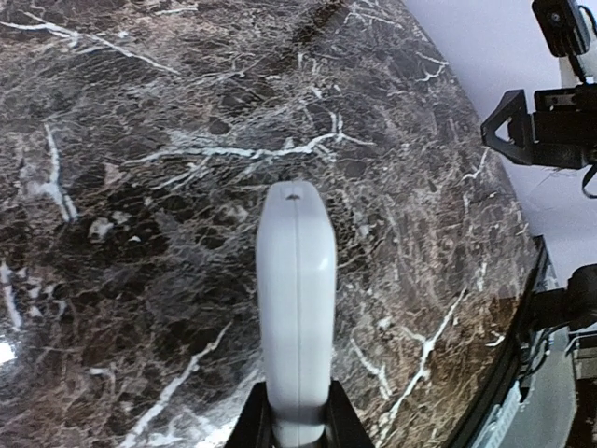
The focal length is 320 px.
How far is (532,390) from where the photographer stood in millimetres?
377

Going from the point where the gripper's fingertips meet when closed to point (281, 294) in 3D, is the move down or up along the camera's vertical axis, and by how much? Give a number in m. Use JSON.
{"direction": "up", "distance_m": 0.040}

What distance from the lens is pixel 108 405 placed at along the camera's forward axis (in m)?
0.141

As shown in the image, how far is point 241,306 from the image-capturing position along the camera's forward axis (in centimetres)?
19.8

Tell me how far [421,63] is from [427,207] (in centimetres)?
26.7

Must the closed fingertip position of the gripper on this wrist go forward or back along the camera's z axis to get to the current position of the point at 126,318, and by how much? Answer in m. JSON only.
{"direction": "forward", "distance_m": 0.069}

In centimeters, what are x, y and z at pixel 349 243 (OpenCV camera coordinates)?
(4.7, 1.5, 25.6)

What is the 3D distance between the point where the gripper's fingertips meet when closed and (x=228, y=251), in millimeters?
125

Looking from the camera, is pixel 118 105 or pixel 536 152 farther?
pixel 536 152

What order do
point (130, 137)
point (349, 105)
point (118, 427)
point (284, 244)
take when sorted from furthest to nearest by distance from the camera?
point (349, 105) → point (130, 137) → point (118, 427) → point (284, 244)

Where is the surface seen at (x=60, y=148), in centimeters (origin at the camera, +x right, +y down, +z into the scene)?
(-14.6, -4.8, 16.2)

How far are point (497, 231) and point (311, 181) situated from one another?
33.9cm

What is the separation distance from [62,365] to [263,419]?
13.8cm

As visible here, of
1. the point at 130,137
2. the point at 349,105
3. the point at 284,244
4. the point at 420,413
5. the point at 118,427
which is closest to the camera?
the point at 284,244

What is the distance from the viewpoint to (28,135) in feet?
0.498

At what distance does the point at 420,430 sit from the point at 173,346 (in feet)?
0.791

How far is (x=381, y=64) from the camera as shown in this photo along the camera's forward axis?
36.5 centimetres

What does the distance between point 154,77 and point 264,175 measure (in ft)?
0.373

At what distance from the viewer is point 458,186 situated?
37.8 cm

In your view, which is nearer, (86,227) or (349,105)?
(86,227)

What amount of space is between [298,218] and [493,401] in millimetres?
433

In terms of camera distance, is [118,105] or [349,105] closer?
[118,105]

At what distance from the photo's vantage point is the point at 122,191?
7.02 inches

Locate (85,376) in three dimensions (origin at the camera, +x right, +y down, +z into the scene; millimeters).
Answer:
(-115, 84, 139)

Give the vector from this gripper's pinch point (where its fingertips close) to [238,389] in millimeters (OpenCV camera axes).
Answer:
(-35, 49, 89)

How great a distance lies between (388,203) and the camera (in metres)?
0.294

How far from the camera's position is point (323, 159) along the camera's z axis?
0.876 ft
